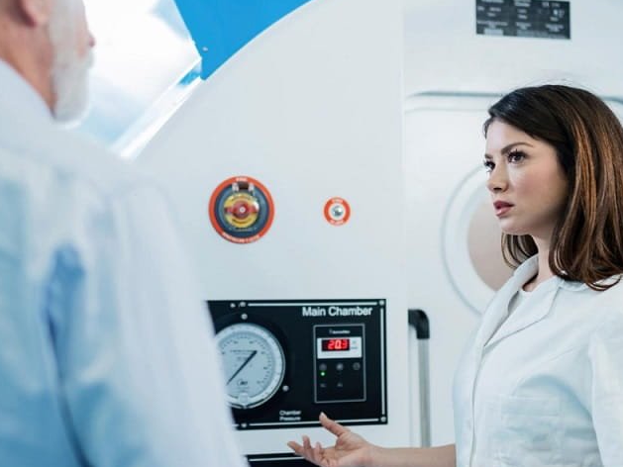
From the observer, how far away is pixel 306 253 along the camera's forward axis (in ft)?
5.80

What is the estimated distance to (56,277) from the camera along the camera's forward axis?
2.43 ft

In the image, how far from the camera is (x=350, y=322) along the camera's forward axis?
178cm

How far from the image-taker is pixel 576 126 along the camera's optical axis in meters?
1.49

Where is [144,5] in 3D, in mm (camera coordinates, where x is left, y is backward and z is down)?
(459, -2330, -623)

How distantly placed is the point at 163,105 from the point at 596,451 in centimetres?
202

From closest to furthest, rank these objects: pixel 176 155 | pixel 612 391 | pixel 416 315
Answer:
1. pixel 612 391
2. pixel 176 155
3. pixel 416 315

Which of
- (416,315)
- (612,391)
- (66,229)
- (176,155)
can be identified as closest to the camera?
(66,229)

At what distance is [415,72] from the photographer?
6.91ft

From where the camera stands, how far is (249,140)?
1.75 m

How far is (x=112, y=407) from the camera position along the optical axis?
719 millimetres

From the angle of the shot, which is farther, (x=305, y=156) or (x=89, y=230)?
(x=305, y=156)

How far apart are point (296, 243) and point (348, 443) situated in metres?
0.42

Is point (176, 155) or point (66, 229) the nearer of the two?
point (66, 229)

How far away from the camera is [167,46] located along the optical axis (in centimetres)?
241

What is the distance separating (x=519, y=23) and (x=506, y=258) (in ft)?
2.22

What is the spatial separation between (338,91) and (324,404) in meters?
0.66

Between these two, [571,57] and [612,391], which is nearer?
[612,391]

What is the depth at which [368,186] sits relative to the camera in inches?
70.8

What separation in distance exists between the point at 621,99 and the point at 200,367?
181 cm

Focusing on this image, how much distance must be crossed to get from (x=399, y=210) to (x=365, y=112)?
219 mm

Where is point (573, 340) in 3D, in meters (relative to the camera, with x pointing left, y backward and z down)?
(-0.44, -1.41, 0.18)

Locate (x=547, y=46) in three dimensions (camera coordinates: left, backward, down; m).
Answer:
(-0.60, -2.18, -0.47)
